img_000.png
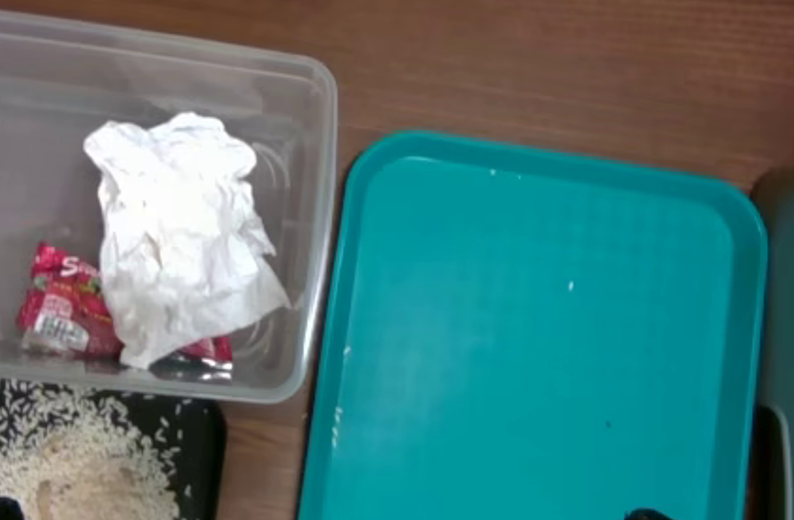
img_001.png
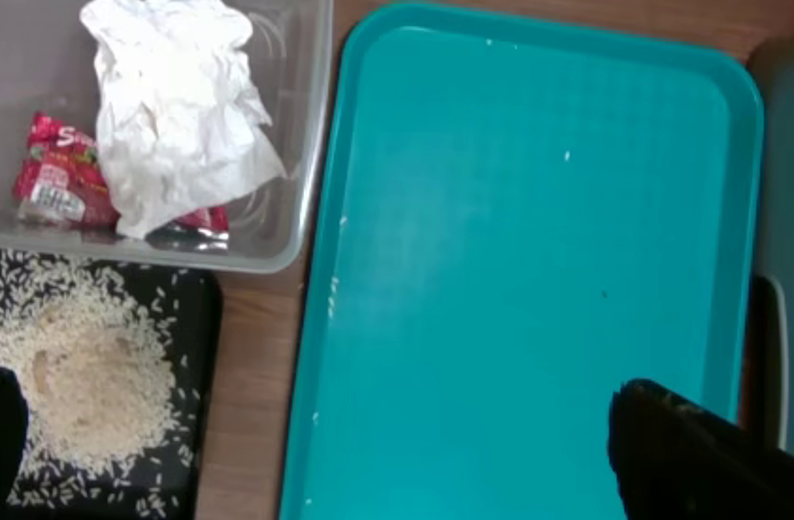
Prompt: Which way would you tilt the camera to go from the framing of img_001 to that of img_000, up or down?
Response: Up.

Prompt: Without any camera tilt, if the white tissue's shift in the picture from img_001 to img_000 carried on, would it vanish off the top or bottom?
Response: Bottom.

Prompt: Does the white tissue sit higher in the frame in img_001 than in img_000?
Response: Yes.

